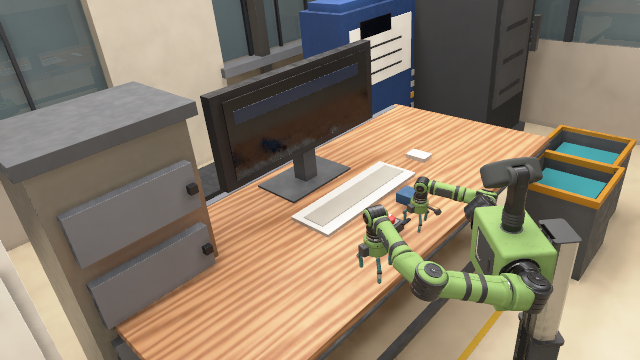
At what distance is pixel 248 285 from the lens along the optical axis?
2042mm

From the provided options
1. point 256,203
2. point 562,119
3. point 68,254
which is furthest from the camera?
point 562,119

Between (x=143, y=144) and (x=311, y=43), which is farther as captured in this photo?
(x=311, y=43)

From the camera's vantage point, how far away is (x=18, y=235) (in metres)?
3.953

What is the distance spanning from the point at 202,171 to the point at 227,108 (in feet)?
5.922

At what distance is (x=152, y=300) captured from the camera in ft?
6.486

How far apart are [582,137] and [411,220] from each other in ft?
6.928

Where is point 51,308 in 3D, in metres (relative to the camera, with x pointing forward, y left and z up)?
(3.263, 1.908, -0.913)

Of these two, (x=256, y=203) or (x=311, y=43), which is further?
(x=311, y=43)

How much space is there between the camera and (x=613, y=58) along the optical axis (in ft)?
14.691

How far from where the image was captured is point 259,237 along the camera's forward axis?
2.352m

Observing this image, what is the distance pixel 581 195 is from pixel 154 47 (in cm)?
374.9

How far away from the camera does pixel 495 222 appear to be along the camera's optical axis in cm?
148.6

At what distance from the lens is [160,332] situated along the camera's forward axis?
1.843m

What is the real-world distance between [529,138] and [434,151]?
0.657 m

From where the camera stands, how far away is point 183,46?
4528mm

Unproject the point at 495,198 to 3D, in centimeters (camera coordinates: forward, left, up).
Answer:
(191.5, -73.2, -7.7)

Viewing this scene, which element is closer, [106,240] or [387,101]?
[106,240]

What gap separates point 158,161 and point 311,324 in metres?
0.898

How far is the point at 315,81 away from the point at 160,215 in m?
1.153

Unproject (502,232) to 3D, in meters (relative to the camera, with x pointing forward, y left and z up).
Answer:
(1.437, -0.571, -0.164)

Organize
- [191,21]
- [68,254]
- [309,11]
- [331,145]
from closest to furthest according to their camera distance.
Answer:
[68,254]
[331,145]
[309,11]
[191,21]

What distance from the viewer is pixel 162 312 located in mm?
1940
